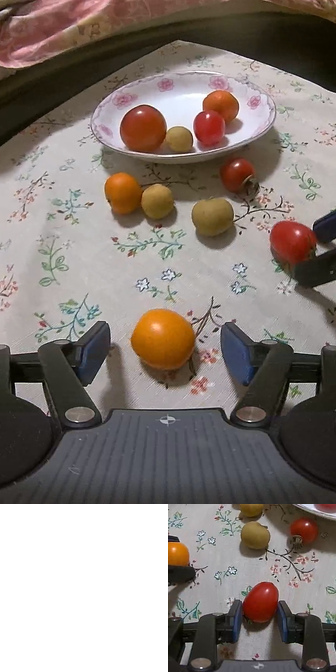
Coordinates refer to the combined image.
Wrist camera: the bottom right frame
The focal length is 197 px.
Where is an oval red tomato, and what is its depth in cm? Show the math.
Pixel: (260, 605)
Opposite edges: (256, 623), (264, 581)
Size in pixels = sqrt((264 - 256)**2 + (623 - 581)**2) = 43 px
Actual size ~ 3.2 cm
Distance from the camera = focal length * actual size / size in pixels = 197 * 3.2 / 43 = 14.7 cm
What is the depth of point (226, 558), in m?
0.201
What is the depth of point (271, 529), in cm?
21.5
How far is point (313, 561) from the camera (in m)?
0.190
